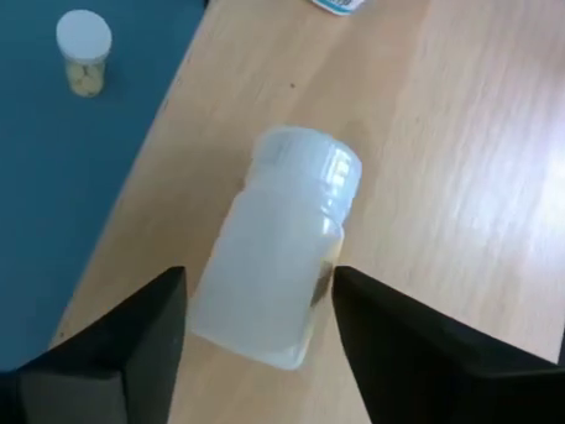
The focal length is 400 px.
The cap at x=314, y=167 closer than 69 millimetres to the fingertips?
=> yes
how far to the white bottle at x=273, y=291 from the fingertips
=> approx. 10 millimetres
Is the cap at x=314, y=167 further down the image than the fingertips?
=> no
